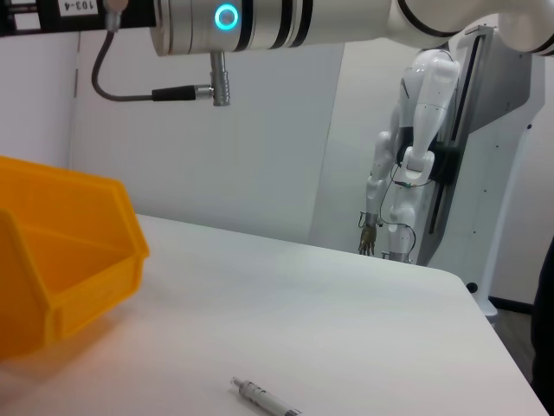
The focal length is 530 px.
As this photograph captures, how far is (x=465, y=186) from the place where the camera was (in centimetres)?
195.4

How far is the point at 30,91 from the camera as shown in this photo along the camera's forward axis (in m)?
0.696

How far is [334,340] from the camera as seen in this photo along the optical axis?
50.8 cm

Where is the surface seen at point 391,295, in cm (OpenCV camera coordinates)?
(14.8, 10.4, 64.9)

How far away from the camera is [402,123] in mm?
2027

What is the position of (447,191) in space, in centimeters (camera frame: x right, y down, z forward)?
(66.2, -6.9, 198.5)

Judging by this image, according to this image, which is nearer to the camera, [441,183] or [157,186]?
[157,186]

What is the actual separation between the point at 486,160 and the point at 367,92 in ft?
2.547

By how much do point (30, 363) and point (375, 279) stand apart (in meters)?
0.435

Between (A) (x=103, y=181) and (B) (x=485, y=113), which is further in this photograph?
(B) (x=485, y=113)

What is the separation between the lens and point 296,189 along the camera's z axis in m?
0.816

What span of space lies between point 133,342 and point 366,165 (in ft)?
7.310

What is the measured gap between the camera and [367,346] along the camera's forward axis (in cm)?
50.7

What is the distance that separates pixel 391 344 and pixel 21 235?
13.71 inches

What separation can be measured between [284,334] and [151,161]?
0.431m

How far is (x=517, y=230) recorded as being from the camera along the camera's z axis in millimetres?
2629

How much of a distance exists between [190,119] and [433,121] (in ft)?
4.041

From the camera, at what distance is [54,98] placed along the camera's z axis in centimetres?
76.7

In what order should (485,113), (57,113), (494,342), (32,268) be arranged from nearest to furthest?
(32,268), (494,342), (57,113), (485,113)

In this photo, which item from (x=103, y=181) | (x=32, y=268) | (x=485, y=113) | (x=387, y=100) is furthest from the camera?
(x=387, y=100)

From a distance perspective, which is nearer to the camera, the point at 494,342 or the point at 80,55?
the point at 494,342

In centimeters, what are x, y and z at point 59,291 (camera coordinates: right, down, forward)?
(-19.9, 7.6, 49.9)

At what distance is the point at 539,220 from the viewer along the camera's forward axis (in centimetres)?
261.2
